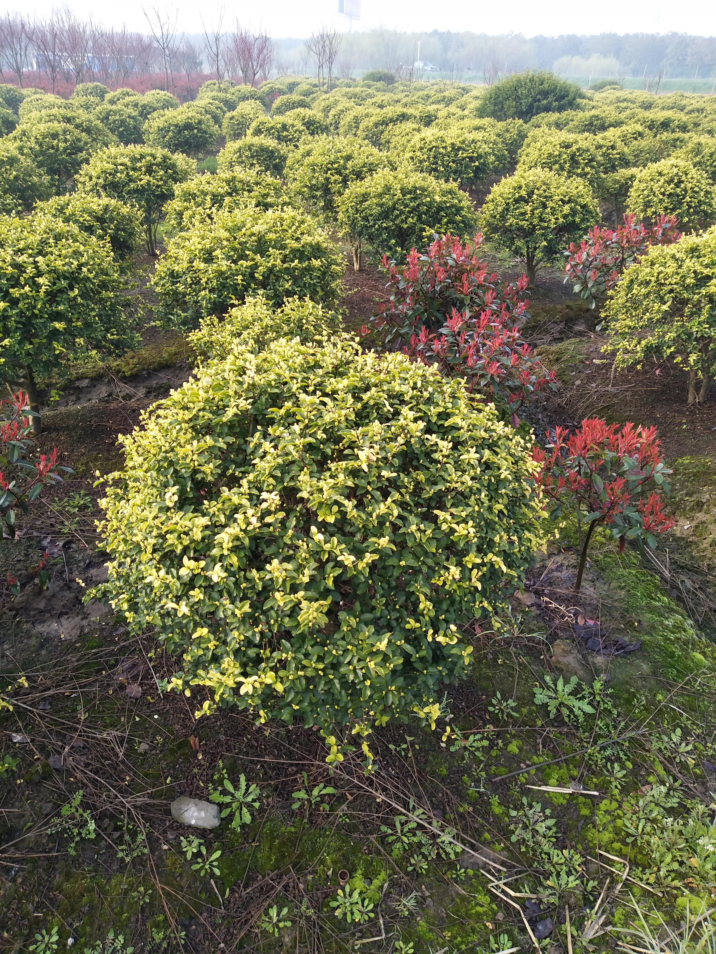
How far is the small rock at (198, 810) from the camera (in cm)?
315.2
